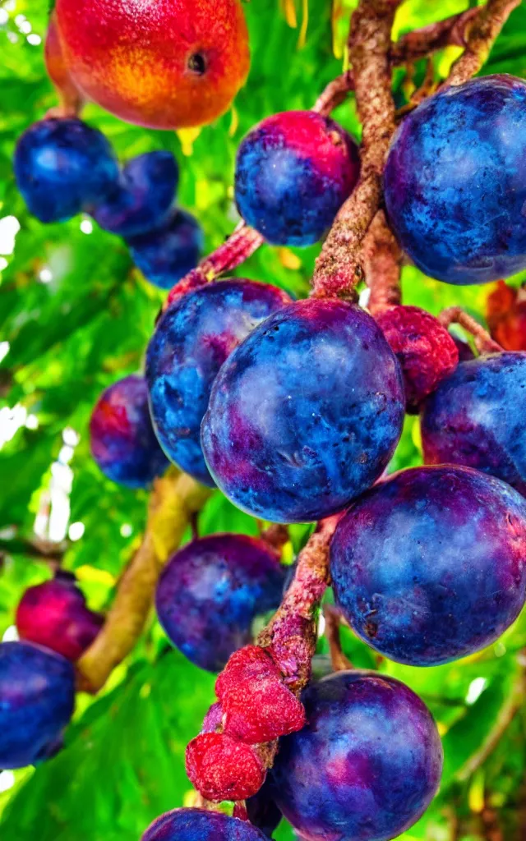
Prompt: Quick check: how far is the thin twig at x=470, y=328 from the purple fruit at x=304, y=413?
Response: 1.9in

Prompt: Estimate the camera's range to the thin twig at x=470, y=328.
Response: 7.0in

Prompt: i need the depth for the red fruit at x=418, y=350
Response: 6.4in

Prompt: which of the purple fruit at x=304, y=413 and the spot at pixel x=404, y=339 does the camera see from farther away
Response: The spot at pixel x=404, y=339

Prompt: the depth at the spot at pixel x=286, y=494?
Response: 5.7in

